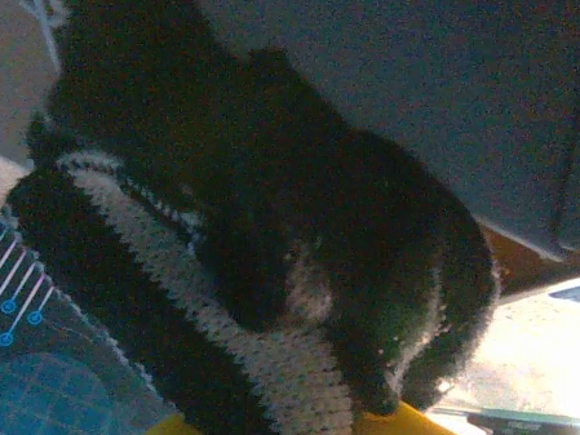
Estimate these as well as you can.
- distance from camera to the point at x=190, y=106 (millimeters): 72
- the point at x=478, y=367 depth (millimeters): 413
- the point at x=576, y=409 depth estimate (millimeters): 416
